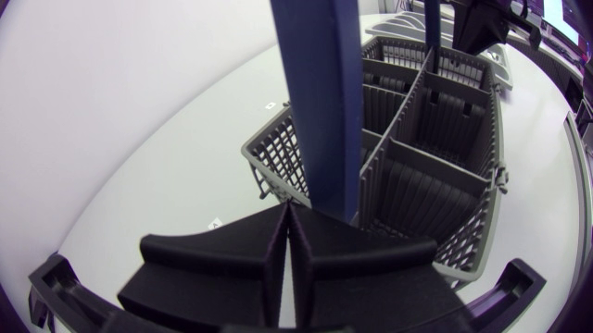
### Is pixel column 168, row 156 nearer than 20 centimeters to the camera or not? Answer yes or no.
No.

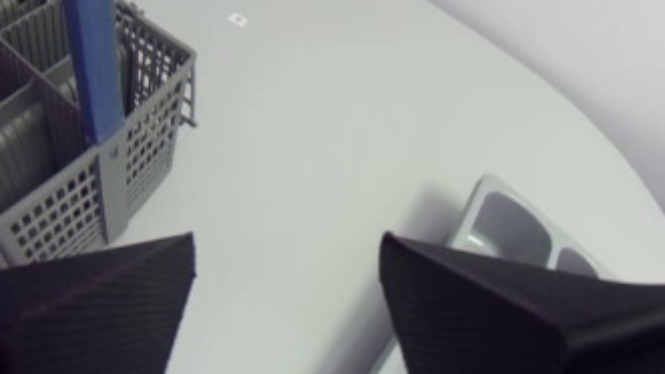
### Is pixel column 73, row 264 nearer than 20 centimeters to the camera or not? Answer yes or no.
Yes.

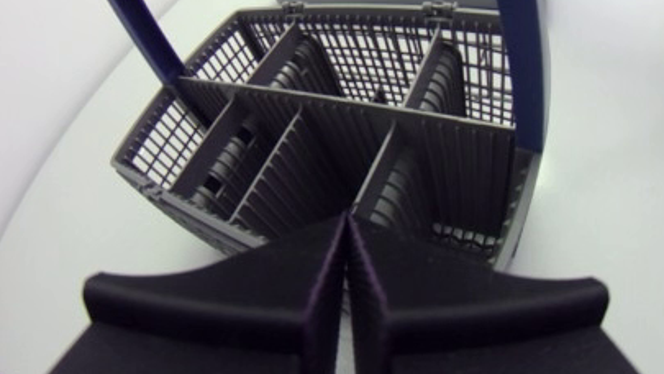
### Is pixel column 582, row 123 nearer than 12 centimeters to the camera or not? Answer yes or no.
No.

